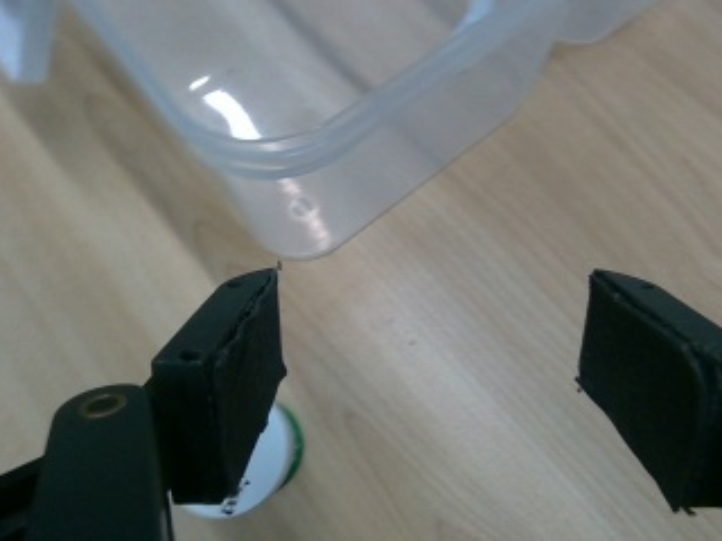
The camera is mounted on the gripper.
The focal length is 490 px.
<question>From where the camera sits, does the spot at (183, 52) lie nearer than the spot at (380, 251)?</question>
<answer>No</answer>
<question>From the camera, how far is the spot at (497, 32), in millimeters? A rough figure will do. Tell me briefly.</question>
<answer>Around 164mm.</answer>
<question>If you measured from the camera, would the spot at (335, 427) or the spot at (262, 499) be closer? Answer in a sentence.</question>
<answer>The spot at (262, 499) is closer.</answer>
<question>The spot at (262, 499) to the spot at (183, 52), how far, in millimeters? A rough figure will do. Tell me briefly.</question>
<answer>About 238mm.</answer>
<question>Checking: how far is the spot at (287, 330) from my camera right now, in millimeters? A rough figure will do. Tell me briefly.</question>
<answer>227mm from the camera.</answer>
<question>For this image, determine the depth of the spot at (574, 327). Answer in millimeters. A rough figure will do. Tell me briefly.</question>
<answer>Maybe 227mm.</answer>
